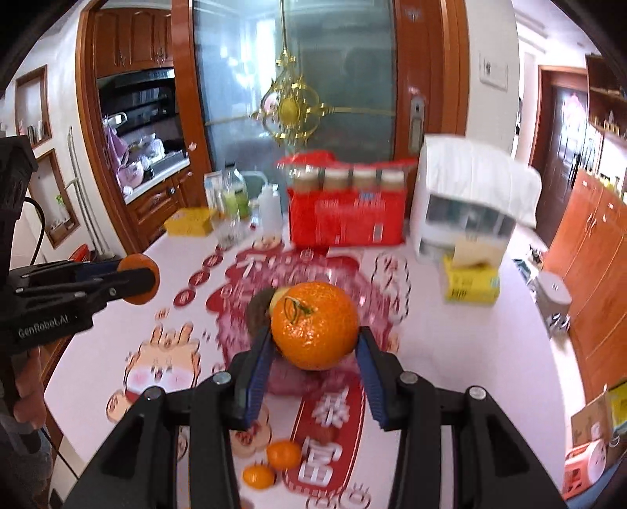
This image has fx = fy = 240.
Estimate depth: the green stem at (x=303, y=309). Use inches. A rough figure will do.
approx. 4 in
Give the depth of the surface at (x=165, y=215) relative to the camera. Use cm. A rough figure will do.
approx. 147 cm
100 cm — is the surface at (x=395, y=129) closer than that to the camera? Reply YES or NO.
YES
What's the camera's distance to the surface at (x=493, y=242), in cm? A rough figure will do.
approx. 40 cm
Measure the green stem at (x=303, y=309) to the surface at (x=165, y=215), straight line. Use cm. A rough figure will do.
approx. 178 cm
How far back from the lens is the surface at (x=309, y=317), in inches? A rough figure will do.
approx. 4 in
